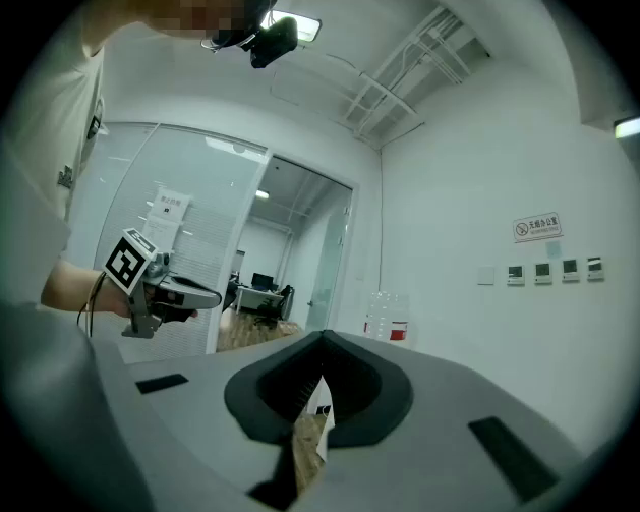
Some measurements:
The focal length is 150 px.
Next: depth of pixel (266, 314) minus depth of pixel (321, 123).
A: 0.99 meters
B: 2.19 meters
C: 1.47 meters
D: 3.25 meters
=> B
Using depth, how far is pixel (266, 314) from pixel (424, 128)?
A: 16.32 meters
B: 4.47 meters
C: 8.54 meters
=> B
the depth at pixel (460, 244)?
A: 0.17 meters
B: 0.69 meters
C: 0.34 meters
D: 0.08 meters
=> B
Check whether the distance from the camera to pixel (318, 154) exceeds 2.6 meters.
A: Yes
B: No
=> B
